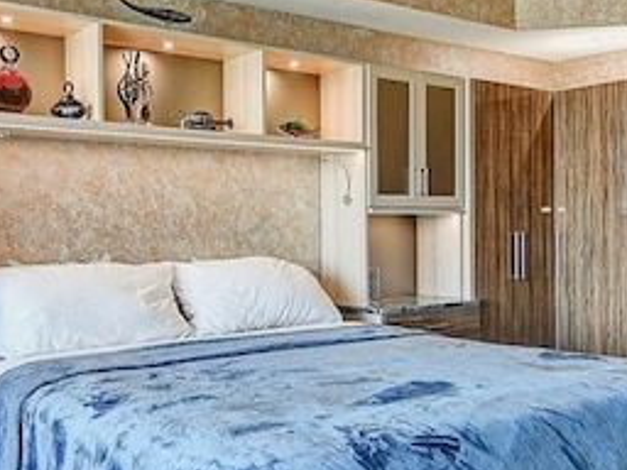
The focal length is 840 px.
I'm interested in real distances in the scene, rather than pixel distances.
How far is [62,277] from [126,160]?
0.79 m

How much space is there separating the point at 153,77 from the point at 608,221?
2791 mm

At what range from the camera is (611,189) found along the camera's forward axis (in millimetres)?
4961

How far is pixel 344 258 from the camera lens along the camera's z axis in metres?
4.49

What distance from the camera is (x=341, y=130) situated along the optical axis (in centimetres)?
446

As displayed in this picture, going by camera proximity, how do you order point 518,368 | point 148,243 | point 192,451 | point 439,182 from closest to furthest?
1. point 192,451
2. point 518,368
3. point 148,243
4. point 439,182

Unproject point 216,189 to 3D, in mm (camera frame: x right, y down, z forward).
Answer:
(-492, -231, 4224)

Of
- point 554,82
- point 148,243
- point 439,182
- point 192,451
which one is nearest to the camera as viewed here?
point 192,451

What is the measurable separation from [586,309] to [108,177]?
117 inches

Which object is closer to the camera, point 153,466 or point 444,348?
point 153,466

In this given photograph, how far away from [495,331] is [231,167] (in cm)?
186

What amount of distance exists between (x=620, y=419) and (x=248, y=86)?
2382mm

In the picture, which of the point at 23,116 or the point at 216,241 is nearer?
the point at 23,116

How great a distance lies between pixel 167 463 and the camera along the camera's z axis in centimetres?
198

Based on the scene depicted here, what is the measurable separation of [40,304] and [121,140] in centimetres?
90

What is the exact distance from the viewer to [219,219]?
4.23m

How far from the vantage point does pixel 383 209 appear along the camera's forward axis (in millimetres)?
4454

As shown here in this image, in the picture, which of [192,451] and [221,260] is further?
[221,260]

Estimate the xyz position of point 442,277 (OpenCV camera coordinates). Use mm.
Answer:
(754, 250, 4950)

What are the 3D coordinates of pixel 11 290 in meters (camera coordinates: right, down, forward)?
(-1.16, 0.21, 3.18)

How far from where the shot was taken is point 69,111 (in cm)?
341

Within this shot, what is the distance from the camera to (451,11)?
14.9 feet

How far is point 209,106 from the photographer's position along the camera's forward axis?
4165 millimetres
